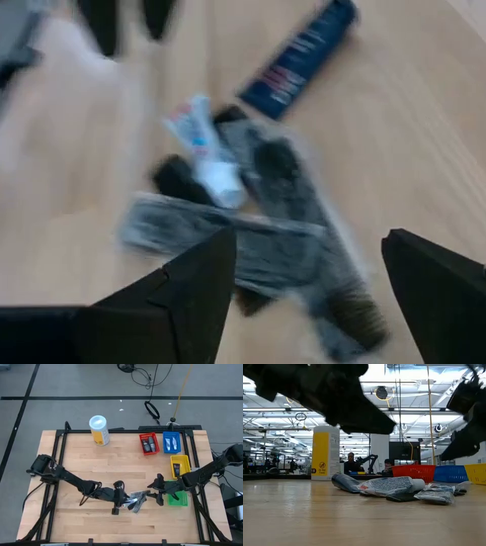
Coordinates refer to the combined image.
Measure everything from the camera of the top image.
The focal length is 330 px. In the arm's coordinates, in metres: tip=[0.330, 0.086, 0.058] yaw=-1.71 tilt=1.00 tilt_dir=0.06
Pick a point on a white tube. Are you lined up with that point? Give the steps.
White tube: at (203, 151)
Going straight down, the gripper lands at: (334, 291)
Offset right in the picture ≈ -0.072 m
Offset up in the picture ≈ 0.087 m
Picture right, in the arm's axes = (cos(yaw), sin(yaw)) = (cos(-1.71), sin(-1.71)) = (-0.139, -0.990)
Picture up, in the arm's axes = (-sin(yaw), cos(yaw)) = (0.990, -0.139)
Move = offset right · picture right + offset up · picture up = -0.072 · (-0.139, -0.990) + 0.087 · (0.990, -0.139) = (0.096, 0.059) m
Goal = tip + move = (0.330, 0.086) + (0.096, 0.059) = (0.426, 0.145) m
Distance to move = √(0.096² + 0.059²) = 0.113 m
Lined up (within 0.02 m)? 0.113 ≥ 0.02, so no
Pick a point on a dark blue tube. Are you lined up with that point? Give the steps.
Dark blue tube: at (301, 52)
Going straight down, the gripper lands at: (334, 291)
Offset right in the picture ≈ -0.006 m
Offset up in the picture ≈ 0.162 m
Picture right, in the arm's axes = (cos(yaw), sin(yaw)) = (cos(-1.71), sin(-1.71)) = (-0.139, -0.990)
Picture up, in the arm's axes = (-sin(yaw), cos(yaw)) = (0.990, -0.139)
Move = offset right · picture right + offset up · picture up = -0.006 · (-0.139, -0.990) + 0.162 · (0.990, -0.139) = (0.161, -0.017) m
Goal = tip + move = (0.330, 0.086) + (0.161, -0.017) = (0.491, 0.069) m
Distance to move = √(0.161² + (-0.017)²) = 0.162 m
Lined up (within 0.02 m)? 0.162 ≥ 0.02, so no
